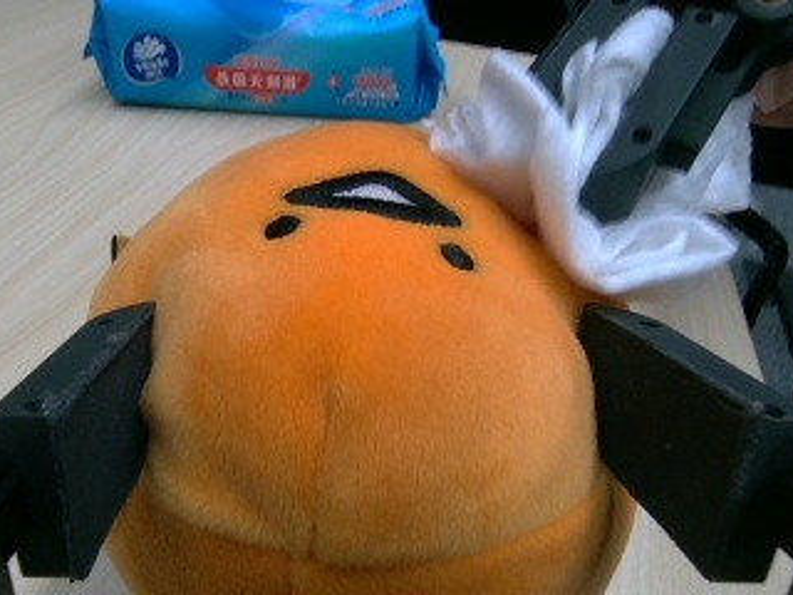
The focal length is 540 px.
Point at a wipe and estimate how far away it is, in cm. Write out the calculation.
Position in the image: (335, 58)
Endpoints: (97, 60), (442, 60)
Apparent span = 442 - 97 = 345 px
True span: about 20.2 cm
Depth = focal length * true span / apparent span = 540 * 20.2 / 345 = 31.6 cm
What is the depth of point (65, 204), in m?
0.26
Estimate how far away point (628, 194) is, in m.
0.09
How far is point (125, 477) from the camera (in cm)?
7.4
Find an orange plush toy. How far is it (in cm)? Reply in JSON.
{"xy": [372, 464], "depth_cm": 6.5}
